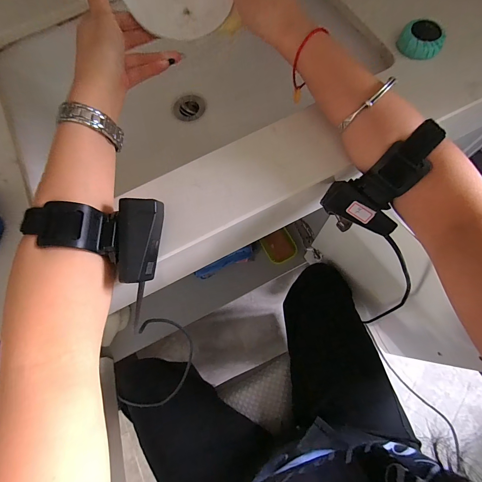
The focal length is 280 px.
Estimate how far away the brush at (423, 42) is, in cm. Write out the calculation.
Edges: (397, 39), (445, 39)
True span across the view ≈ 5.3 cm
Span in pixels = 445 - 397 = 48 px
Depth = focal length * true span / span in pixels = 280 * 5.3 / 48 = 30.9 cm
